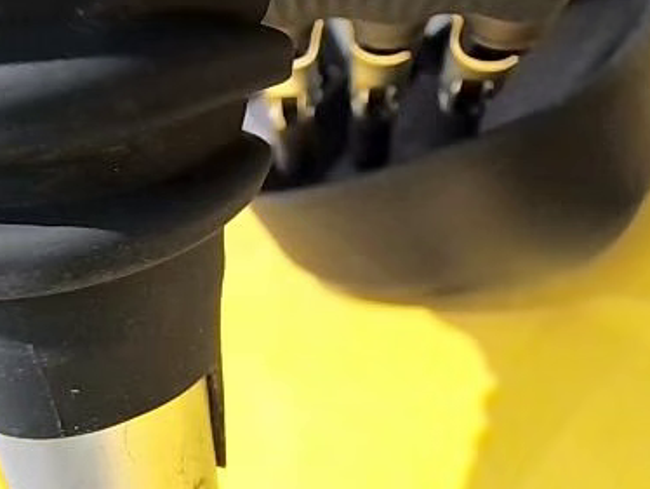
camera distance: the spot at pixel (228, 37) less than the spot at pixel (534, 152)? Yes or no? Yes.
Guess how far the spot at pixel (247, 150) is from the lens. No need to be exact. Roughly 7 cm.
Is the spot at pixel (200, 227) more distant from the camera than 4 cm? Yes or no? Yes.
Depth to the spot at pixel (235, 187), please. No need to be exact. Roughly 7 cm.
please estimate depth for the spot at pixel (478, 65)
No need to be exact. Roughly 14 cm.
